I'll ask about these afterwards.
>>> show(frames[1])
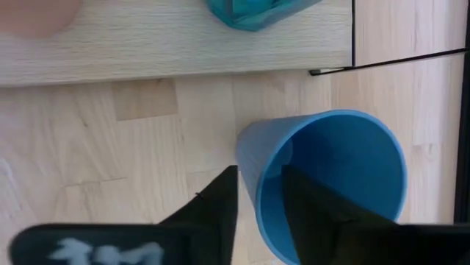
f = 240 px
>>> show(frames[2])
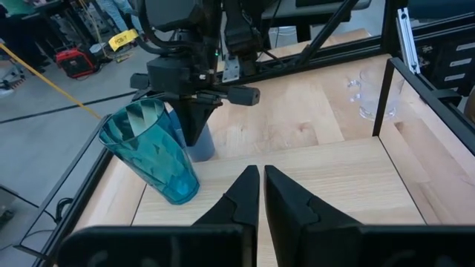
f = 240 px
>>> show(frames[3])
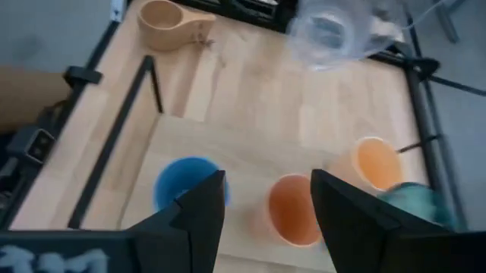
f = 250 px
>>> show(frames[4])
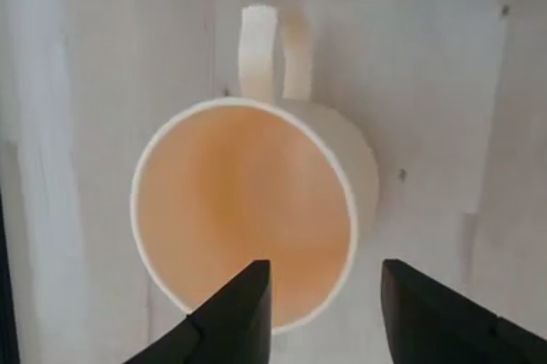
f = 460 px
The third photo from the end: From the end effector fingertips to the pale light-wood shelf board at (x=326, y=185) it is 0.264 m.
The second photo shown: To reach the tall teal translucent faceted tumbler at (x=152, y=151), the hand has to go left.
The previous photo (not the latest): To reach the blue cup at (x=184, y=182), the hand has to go left.
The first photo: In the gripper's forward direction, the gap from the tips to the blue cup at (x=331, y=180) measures 0.046 m.
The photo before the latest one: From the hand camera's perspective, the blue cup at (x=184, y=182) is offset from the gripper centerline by 0.120 m down.
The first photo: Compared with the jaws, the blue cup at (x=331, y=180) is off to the right.
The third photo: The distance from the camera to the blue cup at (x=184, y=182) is 0.336 m.
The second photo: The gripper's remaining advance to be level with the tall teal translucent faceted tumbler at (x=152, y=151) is 0.178 m.
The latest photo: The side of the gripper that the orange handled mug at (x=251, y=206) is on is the left.
